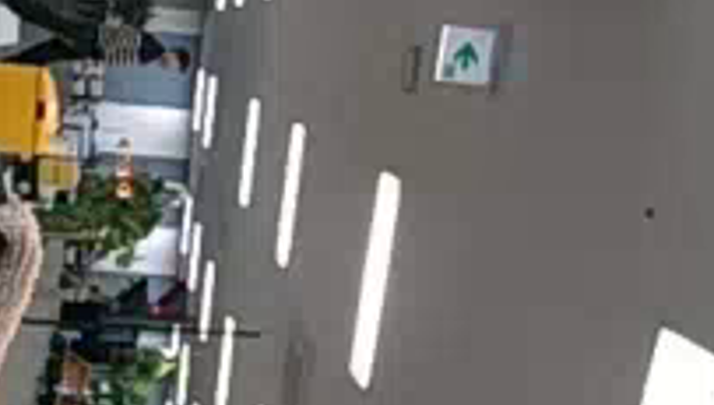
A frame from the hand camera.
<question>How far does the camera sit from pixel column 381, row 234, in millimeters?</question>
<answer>approx. 4410 mm</answer>
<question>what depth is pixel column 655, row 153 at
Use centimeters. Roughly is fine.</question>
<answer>approx. 232 cm</answer>
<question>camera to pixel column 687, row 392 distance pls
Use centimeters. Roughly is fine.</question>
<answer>approx. 211 cm</answer>
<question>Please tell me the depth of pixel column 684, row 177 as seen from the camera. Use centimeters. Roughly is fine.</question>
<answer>approx. 221 cm</answer>
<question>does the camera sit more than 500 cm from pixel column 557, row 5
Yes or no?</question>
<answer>no</answer>
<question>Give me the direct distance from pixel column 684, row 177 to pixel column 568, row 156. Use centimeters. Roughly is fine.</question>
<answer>approx. 58 cm</answer>
